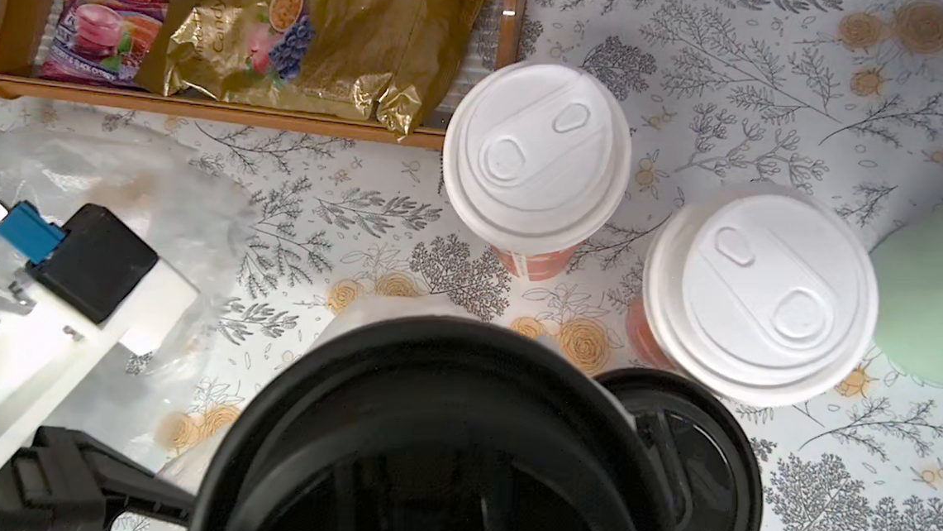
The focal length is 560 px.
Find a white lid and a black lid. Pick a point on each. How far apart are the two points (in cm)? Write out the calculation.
White lid: pixel (538, 150), depth ~ 25.7 cm
Black lid: pixel (692, 437), depth ~ 22.3 cm
Difference across the image ~ 12.6 cm
Depth difference = 25.7 - 22.3 = 3.4 cm
Total distance = sqrt(difference across the image**2 + depth difference**2) = sqrt(12.6**2 + 3.4**2) = 13.1 cm
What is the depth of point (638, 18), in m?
0.451
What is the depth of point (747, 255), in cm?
23.2
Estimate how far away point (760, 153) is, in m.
0.413
